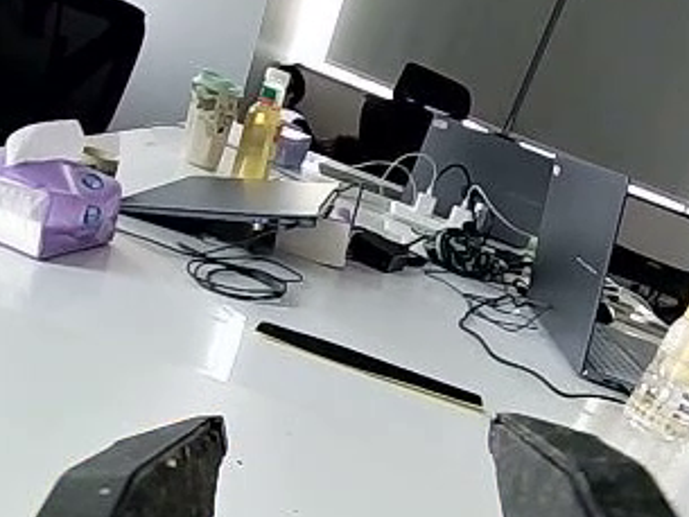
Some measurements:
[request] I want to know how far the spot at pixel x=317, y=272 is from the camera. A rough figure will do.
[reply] roughly 85 centimeters
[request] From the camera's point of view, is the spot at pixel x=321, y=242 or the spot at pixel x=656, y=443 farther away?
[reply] the spot at pixel x=321, y=242
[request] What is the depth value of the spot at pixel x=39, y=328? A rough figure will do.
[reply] roughly 46 centimeters
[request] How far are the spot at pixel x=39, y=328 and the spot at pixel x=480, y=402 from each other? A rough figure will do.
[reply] roughly 37 centimeters
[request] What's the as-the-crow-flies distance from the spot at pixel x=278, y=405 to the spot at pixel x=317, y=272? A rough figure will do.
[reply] roughly 39 centimeters
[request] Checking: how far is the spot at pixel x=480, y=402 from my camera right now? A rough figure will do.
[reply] roughly 62 centimeters
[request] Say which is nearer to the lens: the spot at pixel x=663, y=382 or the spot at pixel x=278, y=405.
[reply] the spot at pixel x=278, y=405
